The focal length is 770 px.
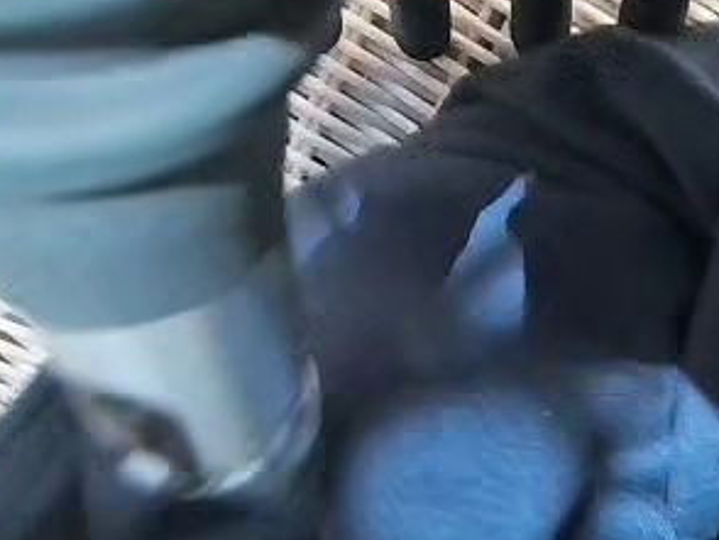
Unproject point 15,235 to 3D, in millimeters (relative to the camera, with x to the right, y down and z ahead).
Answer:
(-28, -3, 67)

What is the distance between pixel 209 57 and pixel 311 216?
5.8cm

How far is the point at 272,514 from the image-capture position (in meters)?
0.092

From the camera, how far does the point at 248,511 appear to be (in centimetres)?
9.3

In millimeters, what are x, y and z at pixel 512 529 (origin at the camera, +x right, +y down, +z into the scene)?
(17, 28, 84)

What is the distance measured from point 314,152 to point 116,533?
4.66 inches

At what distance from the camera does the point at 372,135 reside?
194 mm

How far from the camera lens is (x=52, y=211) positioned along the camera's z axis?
2.57 inches

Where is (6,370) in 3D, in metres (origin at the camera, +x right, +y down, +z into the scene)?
(-0.092, 0.026, 0.217)

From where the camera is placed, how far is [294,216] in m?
0.117

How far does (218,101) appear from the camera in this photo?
6.2 cm

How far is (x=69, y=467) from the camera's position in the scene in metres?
0.099

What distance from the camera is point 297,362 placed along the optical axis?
0.285 feet

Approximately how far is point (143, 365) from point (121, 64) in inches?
1.24

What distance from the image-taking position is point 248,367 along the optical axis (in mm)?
81
